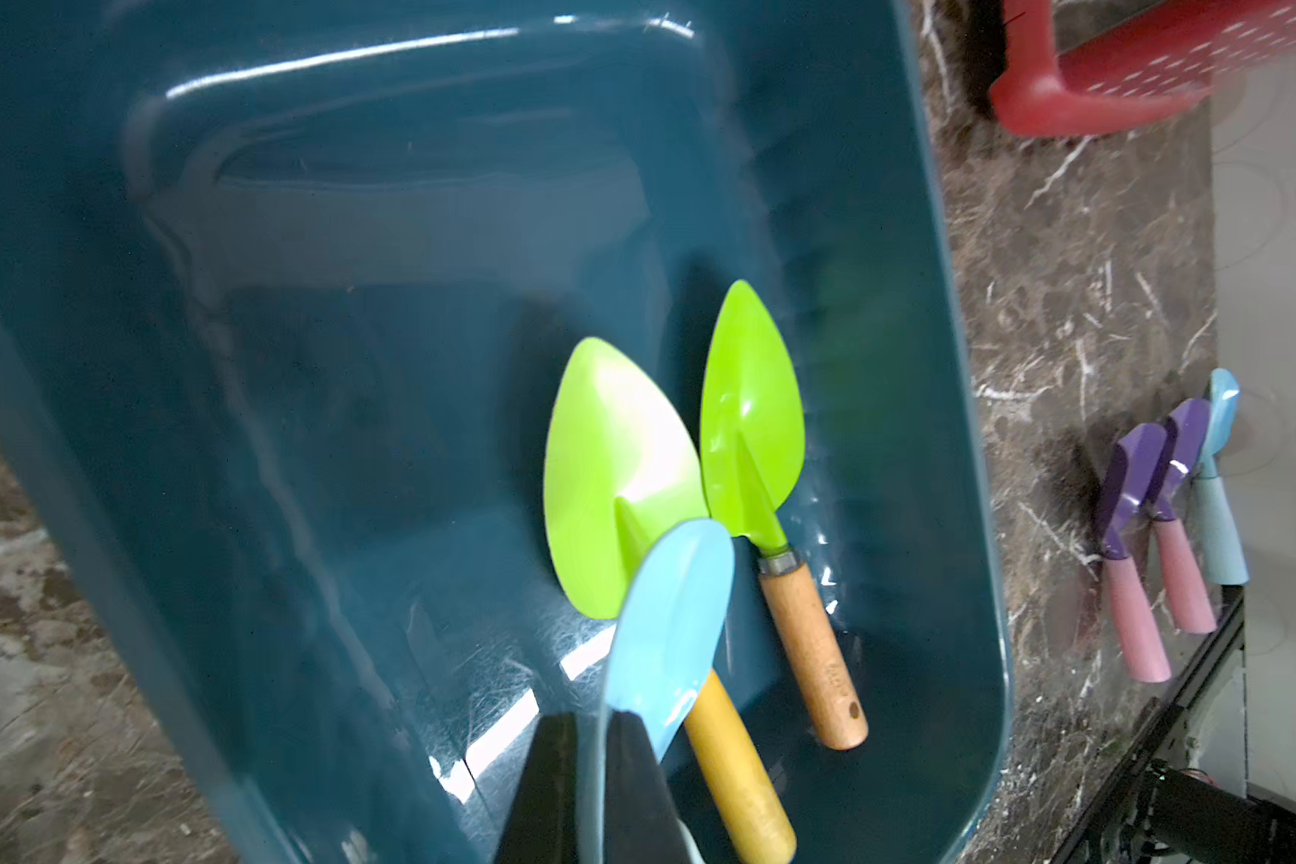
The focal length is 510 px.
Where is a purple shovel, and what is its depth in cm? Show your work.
Position in the image: (1183, 459)
Endpoints: (1176, 407), (1182, 629)
Apparent span = √((1182 − 1176)² + (629 − 407)²) = 222 px
Actual span ≈ 20.2 cm
Distance from the camera = focal length × actual span / apparent span = 510 × 20.2 / 222 = 46.4 cm
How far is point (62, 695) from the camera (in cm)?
13.7
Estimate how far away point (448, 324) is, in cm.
17.2
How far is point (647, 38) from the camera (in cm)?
19.2
